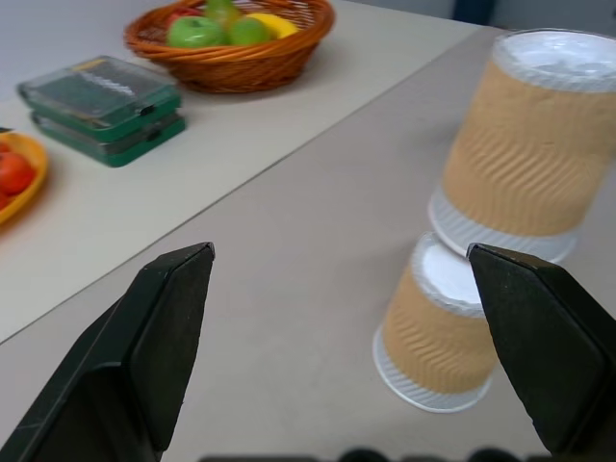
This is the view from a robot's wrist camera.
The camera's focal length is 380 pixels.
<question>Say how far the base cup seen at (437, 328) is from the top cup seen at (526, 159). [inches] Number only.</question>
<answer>3.2</answer>
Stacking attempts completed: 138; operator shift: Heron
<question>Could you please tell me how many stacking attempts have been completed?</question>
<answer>138 attempts</answer>
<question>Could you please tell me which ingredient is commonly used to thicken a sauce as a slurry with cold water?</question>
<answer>Cornstarch (cornflour)</answer>
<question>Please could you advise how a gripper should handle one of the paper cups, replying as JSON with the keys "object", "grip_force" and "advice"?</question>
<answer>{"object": "paper cup", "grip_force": "gentle", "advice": "Hold it around the ridged sleeve and move slowly so it is not crushed or knocked over."}</answer>
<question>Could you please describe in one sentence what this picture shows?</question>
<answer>Two upside-down paper cups with brown ridged sleeves, one above the other, stand on a pale surface near dark gripper jaws, with a wicker basket of fruit, a green box and a yellow bowl of red items in the background.</answer>
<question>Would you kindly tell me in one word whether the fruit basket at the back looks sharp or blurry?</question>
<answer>Blurry</answer>
